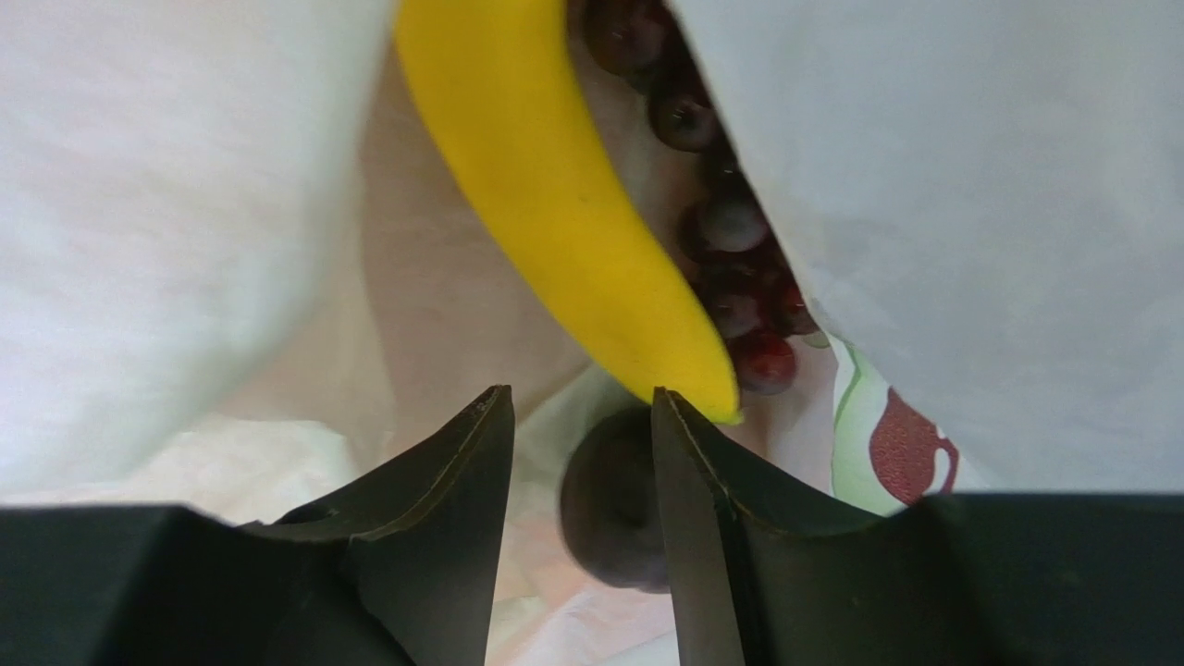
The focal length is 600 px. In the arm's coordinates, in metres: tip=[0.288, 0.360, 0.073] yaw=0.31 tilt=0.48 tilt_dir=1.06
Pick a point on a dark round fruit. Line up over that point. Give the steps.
Dark round fruit: pixel (610, 524)
Where the gripper would land: (527, 307)
Gap right in the picture ≈ 0.009 m
Gap up in the picture ≈ -0.054 m
Picture right, in the arm's axes = (cos(yaw), sin(yaw)) = (cos(0.31), sin(0.31)) = (0.952, 0.305)
Picture up, in the arm's axes = (-sin(yaw), cos(yaw)) = (-0.305, 0.952)
Move = gap right × picture right + gap up × picture up = 0.009 × (0.952, 0.305) + (-0.054) × (-0.305, 0.952) = (0.025, -0.049) m
Goal = tip + move = (0.288, 0.360) + (0.025, -0.049) = (0.313, 0.311) m
Distance to move = √(0.025² + (-0.049)²) = 0.055 m
Lined up before moving (within 0.02 m)? 0.055 ≥ 0.02, so no
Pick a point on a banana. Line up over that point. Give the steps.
Banana: pixel (483, 47)
Where the gripper would land: (527, 307)
Gap right in the picture ≈ -0.010 m
Gap up in the picture ≈ 0.078 m
Picture right, in the arm's axes = (cos(yaw), sin(yaw)) = (cos(0.31), sin(0.31)) = (0.952, 0.305)
Picture up, in the arm's axes = (-sin(yaw), cos(yaw)) = (-0.305, 0.952)
Move = gap right × picture right + gap up × picture up = -0.010 × (0.952, 0.305) + 0.078 × (-0.305, 0.952) = (-0.033, 0.071) m
Goal = tip + move = (0.288, 0.360) + (-0.033, 0.071) = (0.255, 0.431) m
Distance to move = √((-0.033)² + 0.071²) = 0.078 m
Lined up before moving (within 0.02 m)? 0.078 ≥ 0.02, so no
